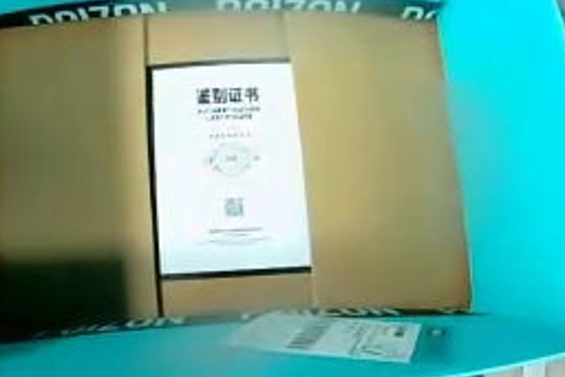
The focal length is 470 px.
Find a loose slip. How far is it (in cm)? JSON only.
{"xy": [327, 334], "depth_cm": 26.8}
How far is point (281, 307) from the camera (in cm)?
35.1
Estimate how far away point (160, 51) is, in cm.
34.4
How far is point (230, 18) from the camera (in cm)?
34.3
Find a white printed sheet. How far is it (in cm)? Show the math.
Position in the image: (228, 173)
Opposite edges: (222, 62), (235, 273)
Apparent size = √((235 - 222)² + (273 - 62)²) = 211 px
Physical size ≈ 16.7 cm
Depth = focal length · physical size / apparent size = 470 · 16.7 / 211 = 37.2 cm
